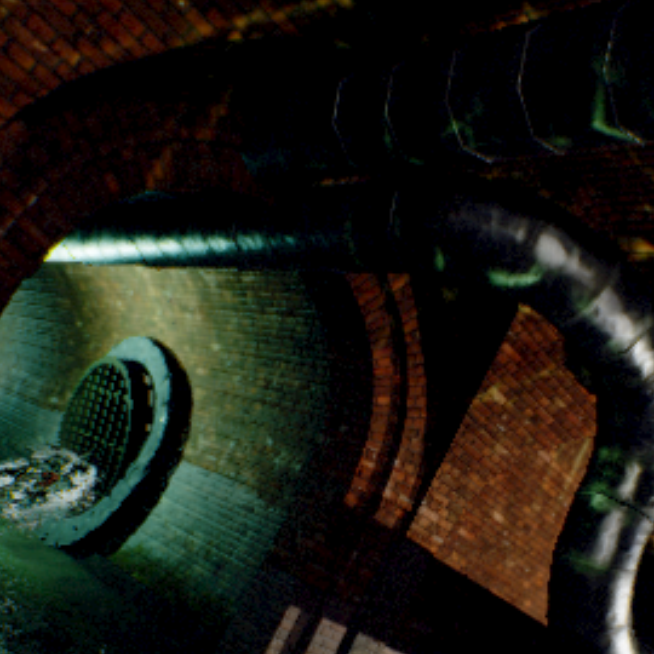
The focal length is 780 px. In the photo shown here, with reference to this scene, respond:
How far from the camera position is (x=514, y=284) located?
4.83 metres

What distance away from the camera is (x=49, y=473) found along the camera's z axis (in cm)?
1280

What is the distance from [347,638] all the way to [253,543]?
2.10 meters

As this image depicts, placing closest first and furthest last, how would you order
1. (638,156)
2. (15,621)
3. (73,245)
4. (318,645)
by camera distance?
(638,156) < (318,645) < (15,621) < (73,245)

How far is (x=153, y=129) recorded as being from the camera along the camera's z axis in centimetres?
573

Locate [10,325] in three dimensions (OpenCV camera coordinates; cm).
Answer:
(-678, 20, 1832)

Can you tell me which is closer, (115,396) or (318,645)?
(318,645)

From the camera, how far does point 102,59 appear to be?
5.09 metres

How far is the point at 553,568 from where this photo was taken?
5.30 m

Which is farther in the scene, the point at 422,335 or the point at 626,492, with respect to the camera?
the point at 422,335

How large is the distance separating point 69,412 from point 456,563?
7.58 meters

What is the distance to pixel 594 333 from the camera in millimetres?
4859

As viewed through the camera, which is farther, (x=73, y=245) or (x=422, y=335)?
(x=73, y=245)

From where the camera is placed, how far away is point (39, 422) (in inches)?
591

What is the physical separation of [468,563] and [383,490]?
170 cm

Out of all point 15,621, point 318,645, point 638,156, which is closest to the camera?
point 638,156

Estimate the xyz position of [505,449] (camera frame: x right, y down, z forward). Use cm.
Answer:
(179, 123, 752)

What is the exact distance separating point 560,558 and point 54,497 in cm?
936

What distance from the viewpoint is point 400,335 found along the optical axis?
7.16m

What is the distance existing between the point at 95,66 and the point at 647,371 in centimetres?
386

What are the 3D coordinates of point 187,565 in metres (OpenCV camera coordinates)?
(-1.69, 2.95, 9.36)

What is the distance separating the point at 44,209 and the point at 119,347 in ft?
25.5

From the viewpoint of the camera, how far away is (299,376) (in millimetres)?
9322
